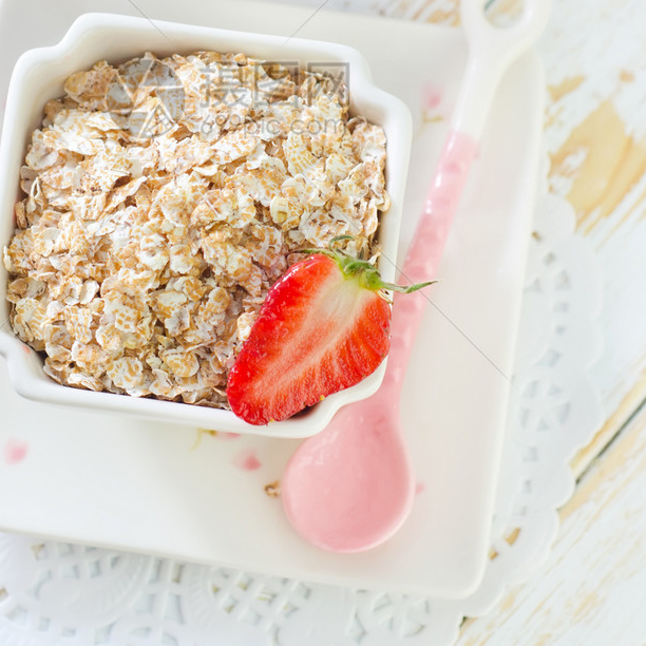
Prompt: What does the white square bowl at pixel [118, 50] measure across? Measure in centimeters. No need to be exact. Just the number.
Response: 11

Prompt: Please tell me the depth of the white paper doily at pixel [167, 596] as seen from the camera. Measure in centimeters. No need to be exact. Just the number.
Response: 41

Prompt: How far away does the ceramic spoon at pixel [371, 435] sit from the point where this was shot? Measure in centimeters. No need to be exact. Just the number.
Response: 40

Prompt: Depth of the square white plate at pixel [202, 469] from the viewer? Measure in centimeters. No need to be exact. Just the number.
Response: 40

